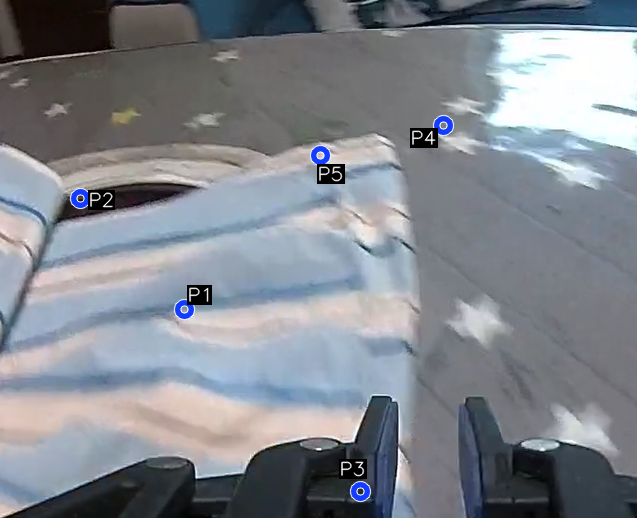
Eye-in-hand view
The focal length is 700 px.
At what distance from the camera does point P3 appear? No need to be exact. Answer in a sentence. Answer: The range from the camera to point P3 is 0.09 m.
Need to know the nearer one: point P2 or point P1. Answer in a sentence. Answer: Measured from the camera, the closer of point P2 and point P1 is point P1.
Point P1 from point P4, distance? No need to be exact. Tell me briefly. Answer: Point P1 and point P4 are 0.19 m apart.
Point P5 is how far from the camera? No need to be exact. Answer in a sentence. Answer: From where the picture was taken, point P5 is about 0.40 m away.
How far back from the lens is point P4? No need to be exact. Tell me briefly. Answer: The scene depth at point P4 is 0.41 m.
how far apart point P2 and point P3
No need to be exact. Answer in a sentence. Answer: A straight line from point P2 to point P3 would be 0.37 m long.
